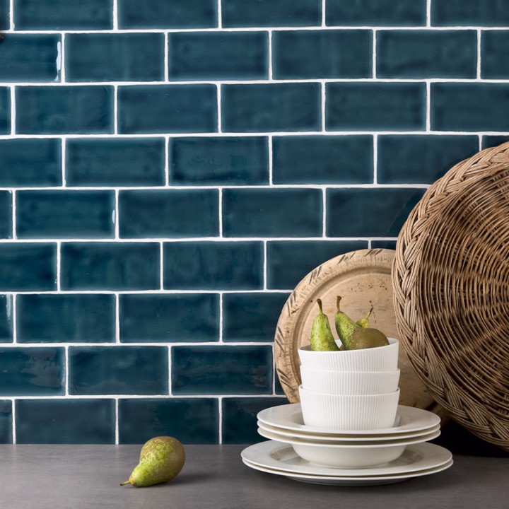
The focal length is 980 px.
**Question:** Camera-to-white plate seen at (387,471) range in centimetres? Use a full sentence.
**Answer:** From the viewpoint of this photo, the white plate seen at (387,471) is 123 centimetres away.

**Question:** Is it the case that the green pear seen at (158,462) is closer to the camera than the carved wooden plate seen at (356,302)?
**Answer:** yep

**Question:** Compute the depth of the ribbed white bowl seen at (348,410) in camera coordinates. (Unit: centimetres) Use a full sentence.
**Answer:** The estimated depth of the ribbed white bowl seen at (348,410) from the camera is 124 centimetres.

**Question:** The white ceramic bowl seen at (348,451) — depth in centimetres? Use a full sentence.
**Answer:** The depth of the white ceramic bowl seen at (348,451) is 123 centimetres.

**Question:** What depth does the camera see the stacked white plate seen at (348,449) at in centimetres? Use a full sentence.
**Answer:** Looking through the camera, the stacked white plate seen at (348,449) is about 123 centimetres away.

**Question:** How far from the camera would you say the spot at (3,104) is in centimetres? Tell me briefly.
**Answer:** The spot at (3,104) sits 153 centimetres from the camera.

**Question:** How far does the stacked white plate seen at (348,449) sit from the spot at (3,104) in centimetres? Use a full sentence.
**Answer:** The actual distance between the spot at (3,104) and the stacked white plate seen at (348,449) is close to 76 centimetres.

